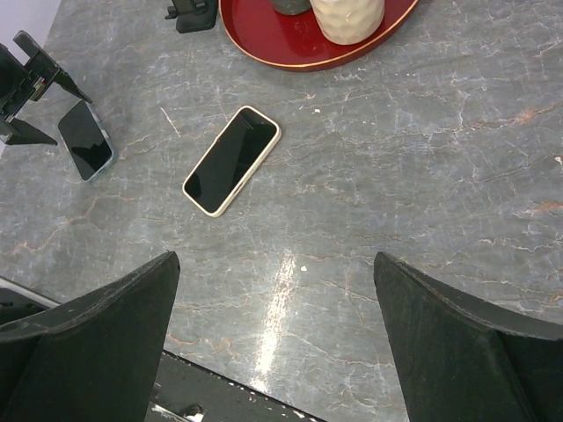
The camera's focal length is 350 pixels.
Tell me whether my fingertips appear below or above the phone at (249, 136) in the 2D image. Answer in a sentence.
The fingertips appear below the phone at (249, 136) in the 2D image.
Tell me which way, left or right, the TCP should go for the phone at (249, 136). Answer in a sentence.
Horizontally, the phone at (249, 136) is offset from the gripper to the left.
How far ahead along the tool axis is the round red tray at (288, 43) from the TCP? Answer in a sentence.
Along the gripper's pointing direction, the round red tray at (288, 43) lies ahead of the fingertips by 16.1 inches.
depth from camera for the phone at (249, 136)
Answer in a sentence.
Seen from the camera, the phone at (249, 136) lies at a depth of 18.1 inches.
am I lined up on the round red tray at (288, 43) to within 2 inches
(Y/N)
N.
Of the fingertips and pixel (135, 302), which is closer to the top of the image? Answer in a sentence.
The fingertips are closer to the top edge than pixel (135, 302).
